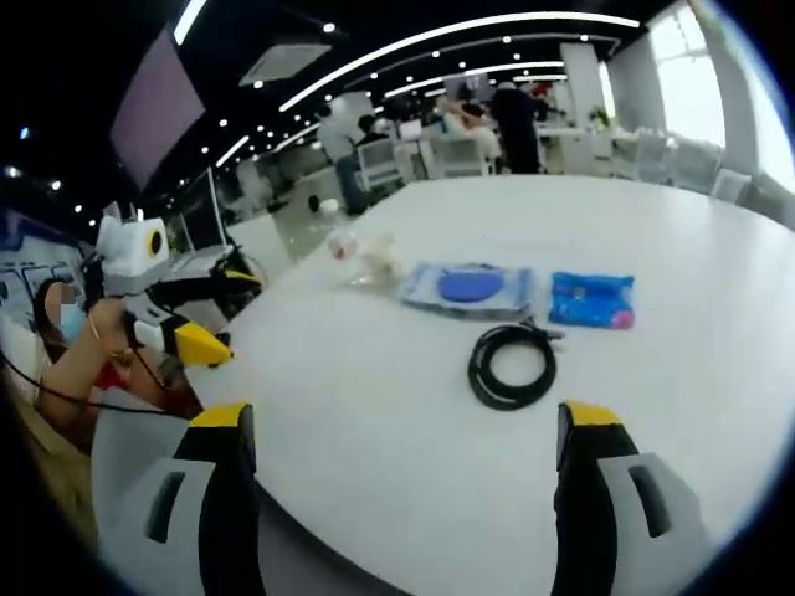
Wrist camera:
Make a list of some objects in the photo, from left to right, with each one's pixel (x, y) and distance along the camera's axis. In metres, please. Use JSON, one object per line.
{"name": "computer monitor", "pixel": [199, 210], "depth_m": 0.616}
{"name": "white office chair", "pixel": [380, 167], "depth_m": 2.721}
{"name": "clear plastic bag", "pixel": [391, 283], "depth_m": 0.483}
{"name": "computer monitor", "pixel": [410, 130], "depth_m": 3.131}
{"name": "white office chair", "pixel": [454, 158], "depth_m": 2.371}
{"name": "blue white wipes pack", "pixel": [475, 291], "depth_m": 0.393}
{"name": "computer monitor", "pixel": [475, 88], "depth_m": 2.415}
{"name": "coiled black cable", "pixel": [496, 395], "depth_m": 0.251}
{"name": "blue tissue pack", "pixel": [588, 301], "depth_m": 0.296}

